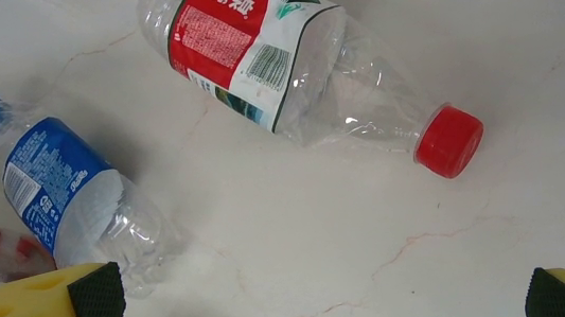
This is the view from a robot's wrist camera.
If the photo were cut along a vertical line running between the red-and-white label seen at (x=237, y=29) and the barcode seen at (x=20, y=188), which piece would hold the red-and-white label seen at (x=237, y=29), the left or right one? Answer in JSON.
Answer:
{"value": "right"}
Answer true or false: the barcode seen at (x=20, y=188) is to the right of the red cap seen at (x=449, y=142). Answer in JSON.
Answer:
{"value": "false"}
Suppose a sound pulse were emitted from the camera. Which would it hit sooner, the red cap seen at (x=449, y=142) or the barcode seen at (x=20, y=188)? Answer in JSON.
Answer:
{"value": "the red cap"}
Should a gripper that must stay clear of the red-and-white label seen at (x=237, y=29) avoid moving right from the red cap seen at (x=449, y=142), as seen by the camera? Answer in JSON.
Answer:
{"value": "no"}
Reading the picture as a north-up map, is the red-and-white label seen at (x=237, y=29) further north than the red cap seen at (x=449, y=142)? Answer in JSON.
Answer:
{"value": "yes"}
To get the barcode seen at (x=20, y=188) sharp after focusing on the red cap seen at (x=449, y=142), would the focus have to move closer in? Answer in JSON.
Answer:
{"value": "no"}
